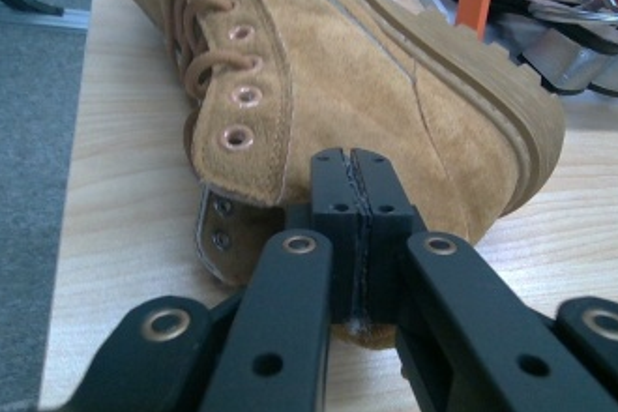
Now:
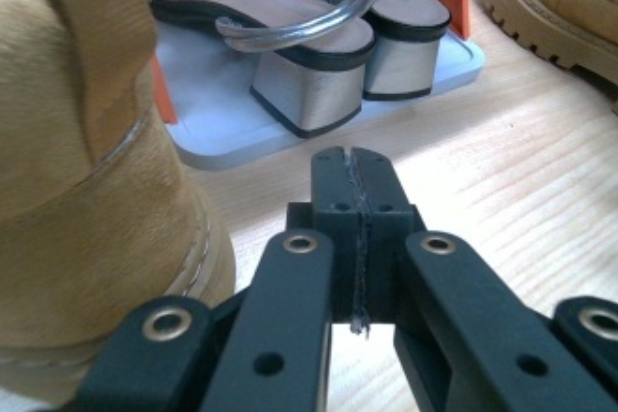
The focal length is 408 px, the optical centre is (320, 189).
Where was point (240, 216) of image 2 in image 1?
hidden
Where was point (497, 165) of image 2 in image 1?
out of view
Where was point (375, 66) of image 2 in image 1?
[605, 65]
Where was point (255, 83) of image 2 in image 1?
[525, 54]
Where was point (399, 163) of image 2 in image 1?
[601, 133]
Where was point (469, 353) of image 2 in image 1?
on the gripper
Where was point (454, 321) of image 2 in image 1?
on the gripper
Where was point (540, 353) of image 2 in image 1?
on the gripper
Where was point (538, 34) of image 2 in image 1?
out of view
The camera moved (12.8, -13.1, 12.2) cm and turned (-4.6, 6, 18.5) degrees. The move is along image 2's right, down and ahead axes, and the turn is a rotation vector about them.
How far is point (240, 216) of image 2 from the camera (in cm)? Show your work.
Match in image 1: hidden, so can't triangulate
Depth by eye ≈ 20.4 cm
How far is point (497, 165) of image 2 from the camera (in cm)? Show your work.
Match in image 1: out of view, so can't triangulate
Depth by eye ≈ 25.8 cm
